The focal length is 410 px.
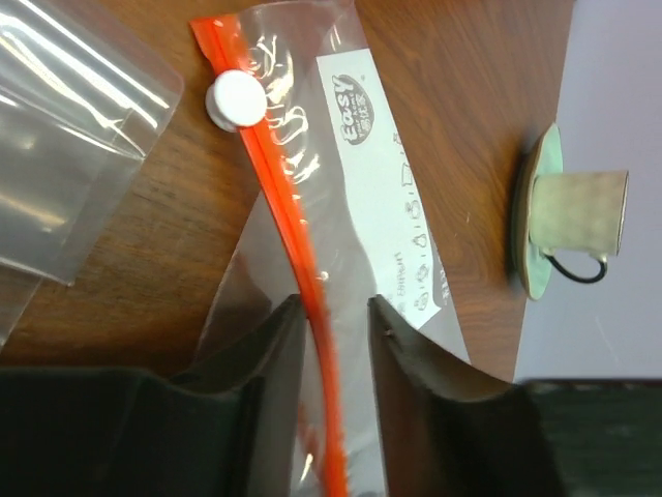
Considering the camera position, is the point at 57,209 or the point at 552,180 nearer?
the point at 57,209

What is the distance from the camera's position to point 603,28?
63.6cm

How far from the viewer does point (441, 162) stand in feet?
0.86

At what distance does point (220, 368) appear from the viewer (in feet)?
0.27

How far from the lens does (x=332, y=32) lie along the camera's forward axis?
15.3 centimetres

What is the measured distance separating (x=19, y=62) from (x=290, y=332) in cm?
8.4

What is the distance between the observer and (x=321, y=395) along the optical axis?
0.526ft

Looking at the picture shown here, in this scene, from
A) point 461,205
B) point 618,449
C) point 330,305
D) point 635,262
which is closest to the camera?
point 618,449

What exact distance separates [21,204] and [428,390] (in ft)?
0.30

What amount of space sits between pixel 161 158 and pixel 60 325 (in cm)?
4.9

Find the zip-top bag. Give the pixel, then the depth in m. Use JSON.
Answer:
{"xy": [357, 155], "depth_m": 0.156}

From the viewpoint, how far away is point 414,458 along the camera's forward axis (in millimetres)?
62

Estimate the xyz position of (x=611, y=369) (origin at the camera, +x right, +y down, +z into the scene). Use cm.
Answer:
(35.0, 14.6, 51.6)

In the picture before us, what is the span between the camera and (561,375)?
0.55 metres

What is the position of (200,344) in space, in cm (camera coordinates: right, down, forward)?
(-4.4, 2.8, 12.8)

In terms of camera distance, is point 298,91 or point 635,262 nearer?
point 298,91

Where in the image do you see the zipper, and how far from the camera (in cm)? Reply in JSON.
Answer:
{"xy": [284, 197], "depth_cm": 13.0}

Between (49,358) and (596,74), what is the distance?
77.0 centimetres

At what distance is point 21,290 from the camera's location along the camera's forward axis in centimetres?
8.8
